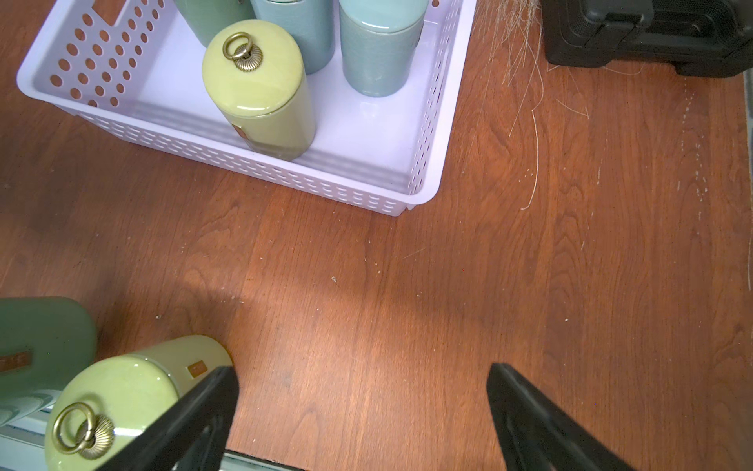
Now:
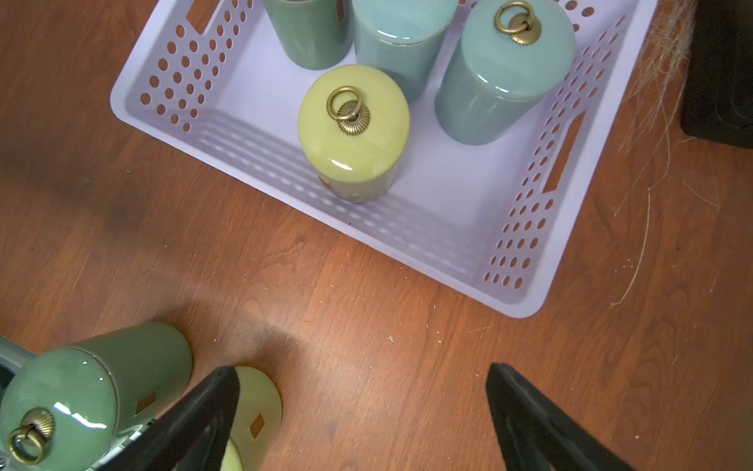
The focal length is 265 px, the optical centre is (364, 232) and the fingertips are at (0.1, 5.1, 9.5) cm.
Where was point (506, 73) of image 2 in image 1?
[381, 10]
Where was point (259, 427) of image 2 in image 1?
[200, 370]
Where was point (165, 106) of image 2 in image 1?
[80, 91]
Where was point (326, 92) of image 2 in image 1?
[222, 40]
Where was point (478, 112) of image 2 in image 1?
[374, 59]
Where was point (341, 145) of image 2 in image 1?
[241, 82]
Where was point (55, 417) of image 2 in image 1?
out of view
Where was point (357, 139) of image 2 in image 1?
[253, 75]
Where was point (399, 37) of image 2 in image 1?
out of view
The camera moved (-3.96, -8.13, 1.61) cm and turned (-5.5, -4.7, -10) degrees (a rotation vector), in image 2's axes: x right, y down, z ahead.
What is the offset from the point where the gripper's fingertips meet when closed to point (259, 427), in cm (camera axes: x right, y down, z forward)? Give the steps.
Match in image 1: (200, 370)
Lens distortion: small
Corrected for the turn = (200, 370) rotated by (5.5, 4.7, 10) degrees = (217, 308)
Parallax in y = 308 - 427 = -119 px
Pixels from centre = 308 - 232 = 76 px
Depth = (focal length * move down - pixels from centre * move ahead) / parallax = (265 * (-8.13) - 76 * 1.61) / (-119) = (-2154.45 - 122.36) / (-119) = -2276.81 / (-119) = 19.1 cm
Right of the camera ~ -7.6 cm
Down from the camera ~ 13.2 cm
From the fingertips = (right, down, depth) - fingertips = (-7.6, 13.2, 19.1) - (0.1, 5.1, 9.5) = (-7.7, 8.1, 9.6) cm
Between the fingers? no
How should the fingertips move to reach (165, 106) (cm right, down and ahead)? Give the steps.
Match in image 1: (80, 91)
Lens distortion: small
Corrected for the turn = (80, 91) rotated by (5.5, 4.7, 10) degrees = (137, 23)
Parallax in y = 23 - 106 = -83 px
Pixels from centre = 23 - 232 = -209 px
Depth = (focal length * move down - pixels from centre * move ahead) / parallax = (265 * (-8.13) - (-209) * 1.61) / (-83) = (-2154.45 - (-336.49)) / (-83) = -1817.96 / (-83) = 21.9 cm
Right of the camera ~ -16.5 cm
Down from the camera ~ -9.6 cm
From the fingertips = (right, down, depth) - fingertips = (-16.5, -9.6, 21.9) - (0.1, 5.1, 9.5) = (-16.6, -14.7, 12.4) cm
Between the fingers? no
